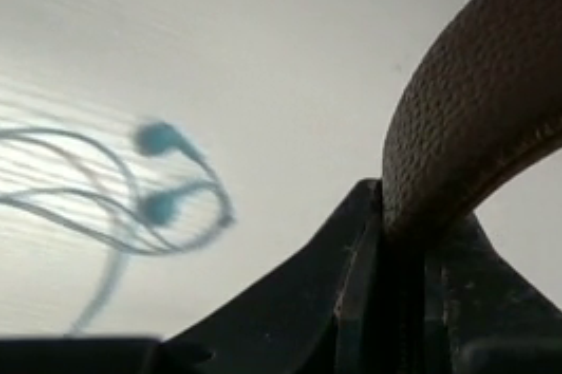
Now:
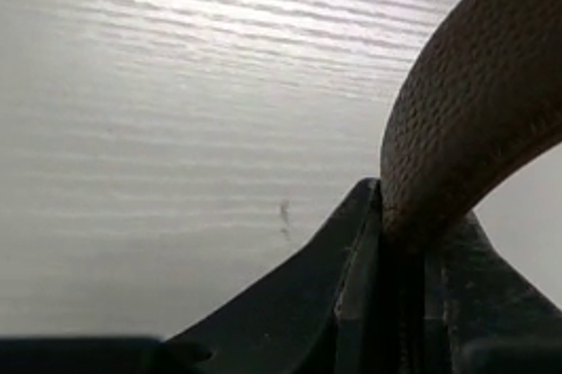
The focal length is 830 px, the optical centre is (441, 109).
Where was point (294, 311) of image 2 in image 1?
on the gripper
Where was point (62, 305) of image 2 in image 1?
out of view
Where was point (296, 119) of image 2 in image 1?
out of view
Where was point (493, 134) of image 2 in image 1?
on the gripper
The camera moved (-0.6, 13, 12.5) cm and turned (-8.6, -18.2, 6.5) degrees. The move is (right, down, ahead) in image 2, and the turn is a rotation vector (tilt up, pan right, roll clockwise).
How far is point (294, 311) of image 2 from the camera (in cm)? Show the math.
In image 1: it moves with the camera, so can't triangulate
Estimated depth ≈ 8.8 cm
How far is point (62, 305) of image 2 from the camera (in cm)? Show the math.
In image 1: out of view, so can't triangulate
Estimated depth ≈ 22.6 cm
